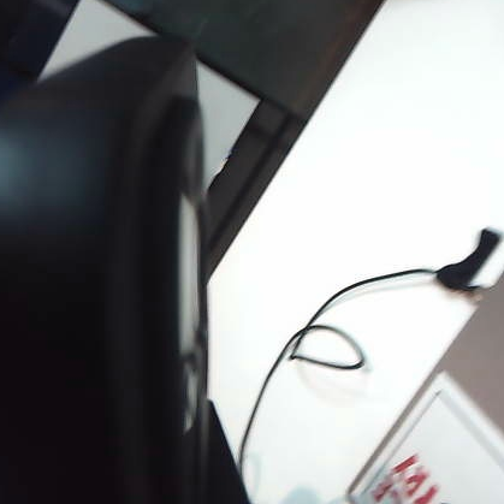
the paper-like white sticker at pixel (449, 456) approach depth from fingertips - 11.0 cm.
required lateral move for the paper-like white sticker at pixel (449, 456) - Right.
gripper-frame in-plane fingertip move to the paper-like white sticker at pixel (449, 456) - Right: 11.7 cm, down: 16.4 cm.
